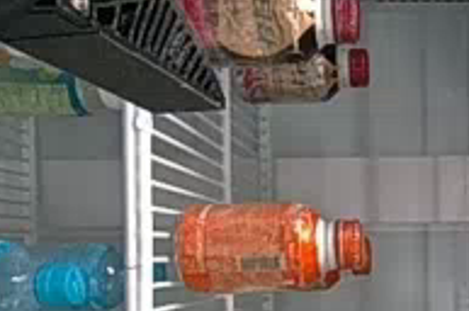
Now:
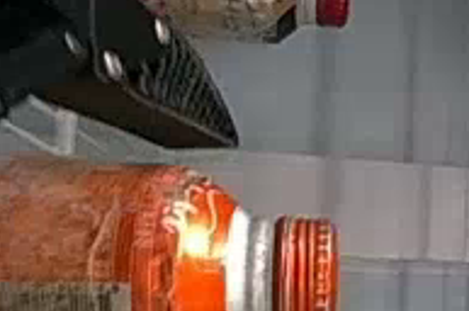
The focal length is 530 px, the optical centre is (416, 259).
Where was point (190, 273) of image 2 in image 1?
[305, 248]
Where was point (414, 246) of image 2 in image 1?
[430, 213]
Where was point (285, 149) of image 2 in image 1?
[340, 153]
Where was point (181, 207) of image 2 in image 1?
[298, 223]
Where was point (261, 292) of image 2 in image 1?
[331, 253]
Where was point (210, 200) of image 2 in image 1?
[309, 217]
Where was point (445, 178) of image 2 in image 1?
[449, 164]
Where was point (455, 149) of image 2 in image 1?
[457, 141]
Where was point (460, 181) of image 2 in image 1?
[459, 165]
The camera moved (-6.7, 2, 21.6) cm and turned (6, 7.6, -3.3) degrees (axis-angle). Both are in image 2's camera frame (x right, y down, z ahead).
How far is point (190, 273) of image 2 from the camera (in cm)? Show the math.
Match in image 1: (305, 248)
Lens distortion: small
Without the rotation = (305, 248) rotated by (-6, -7.6, 3.3) degrees = (228, 296)
Disparity in x = 228 - 190 = 38 px
Pixels from centre = 228 - 416 = -188 px
Depth = (focal length * move right - pixels from centre * move ahead) / disparity = (530 * (-6.7) - (-188) * 21.6) / 38 = (-3551 - (-4060.8)) / 38 = 509.8 / 38 = 13.4 cm
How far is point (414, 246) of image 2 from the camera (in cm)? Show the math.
Match in image 1: (430, 213)
Lens distortion: small
Without the rotation = (430, 213) rotated by (-6, -7.6, 3.3) degrees = (361, 267)
Disparity in x = 361 - 414 = -53 px
Pixels from centre = 361 - 416 = -55 px
Depth = (focal length * move right - pixels from centre * move ahead) / disparity = (530 * (-6.7) - (-55) * 21.6) / (-53) = (-3551 - (-1188)) / (-53) = -2363 / (-53) = 44.6 cm
